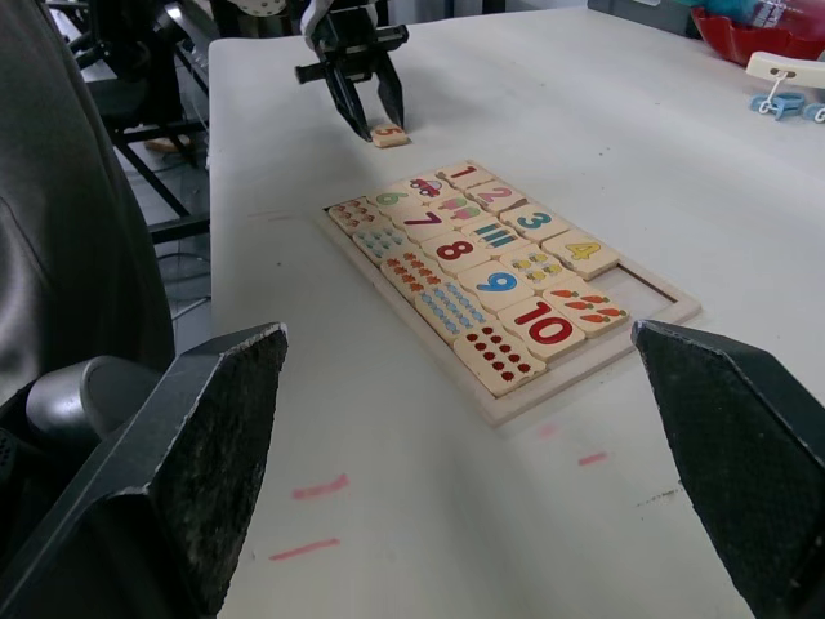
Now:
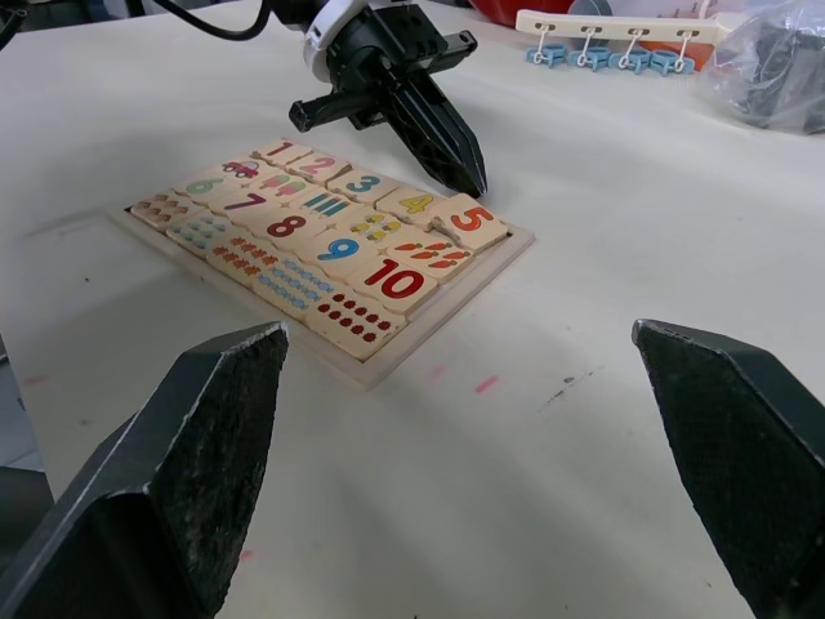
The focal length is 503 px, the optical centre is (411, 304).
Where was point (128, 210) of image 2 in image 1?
[326, 210]
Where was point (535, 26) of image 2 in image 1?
[770, 71]
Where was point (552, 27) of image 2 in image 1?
[791, 75]
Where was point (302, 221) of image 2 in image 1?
[469, 247]
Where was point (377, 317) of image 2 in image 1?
[518, 358]
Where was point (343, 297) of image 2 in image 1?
[492, 330]
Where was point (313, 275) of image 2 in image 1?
[470, 303]
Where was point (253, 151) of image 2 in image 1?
[439, 171]
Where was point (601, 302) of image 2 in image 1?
hidden
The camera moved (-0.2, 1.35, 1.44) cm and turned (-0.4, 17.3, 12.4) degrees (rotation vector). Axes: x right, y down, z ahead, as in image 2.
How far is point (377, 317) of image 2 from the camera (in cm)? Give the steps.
In image 1: (518, 358)
Lens distortion: small
With the camera's turn undone = (518, 358) rotated by (0.4, -17.3, -12.4) degrees = (374, 346)
Shift in y = 346 - 317 = 29 px
Pixels from centre = 346 - 304 = 42 px
Depth = (focal length * move down - pixels from centre * move ahead) / shift = (503 * 1.35 - 42 * 1.44) / 29 = (679.05 - 60.48) / 29 = 618.57 / 29 = 21.3 cm
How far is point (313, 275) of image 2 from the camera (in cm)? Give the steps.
In image 1: (470, 303)
Lens distortion: small
With the camera's turn undone = (470, 303) rotated by (0.4, -17.3, -12.4) degrees = (316, 303)
Shift in y = 303 - 275 = 28 px
Pixels from centre = 303 - 304 = -1 px
Depth = (focal length * move down - pixels from centre * move ahead) / shift = (503 * 1.35 - (-1) * 1.44) / 28 = (679.05 - (-1.44)) / 28 = 680.49 / 28 = 24.3 cm
